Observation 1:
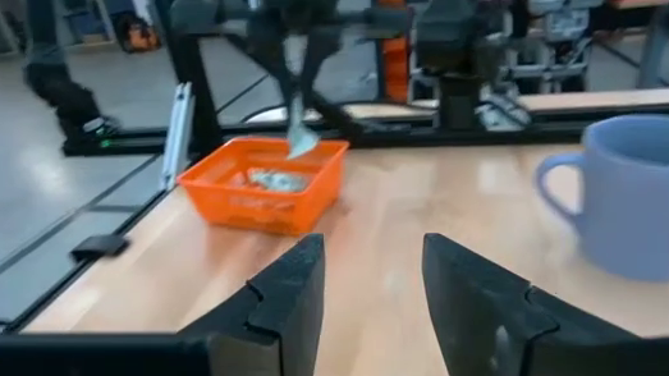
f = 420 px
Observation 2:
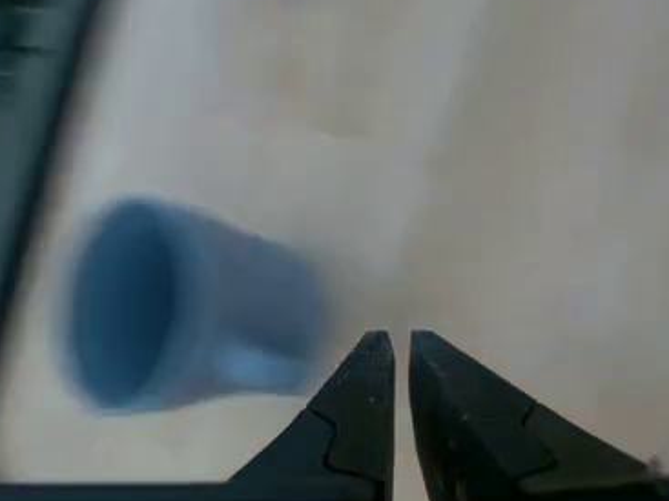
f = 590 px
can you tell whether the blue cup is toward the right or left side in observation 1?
right
